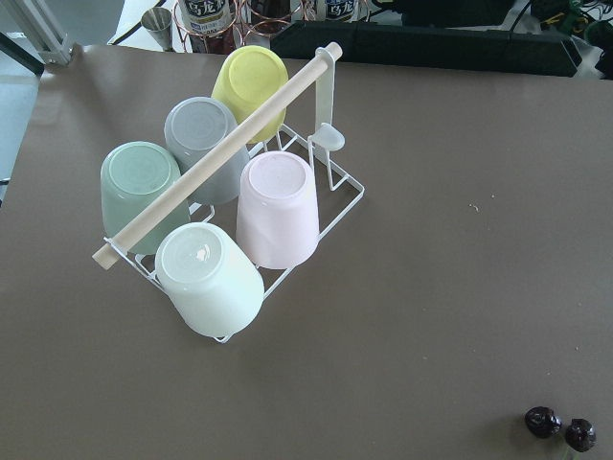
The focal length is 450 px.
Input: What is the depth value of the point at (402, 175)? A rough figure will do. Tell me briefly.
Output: Close to 20 inches.
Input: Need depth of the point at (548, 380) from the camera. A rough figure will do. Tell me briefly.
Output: About 17 inches from the camera.
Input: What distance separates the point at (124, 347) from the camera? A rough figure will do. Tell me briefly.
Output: 18 inches.
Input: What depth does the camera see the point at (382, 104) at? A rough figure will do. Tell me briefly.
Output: About 22 inches.
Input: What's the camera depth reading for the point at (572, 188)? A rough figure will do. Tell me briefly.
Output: Roughly 20 inches.
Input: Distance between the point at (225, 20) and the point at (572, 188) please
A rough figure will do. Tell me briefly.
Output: About 19 inches, straight-line.
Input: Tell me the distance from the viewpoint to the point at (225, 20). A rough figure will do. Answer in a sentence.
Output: The camera is 22 inches from the point at (225, 20).
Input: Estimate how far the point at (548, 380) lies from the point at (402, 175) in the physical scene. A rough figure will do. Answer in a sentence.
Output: It's about 10 inches.
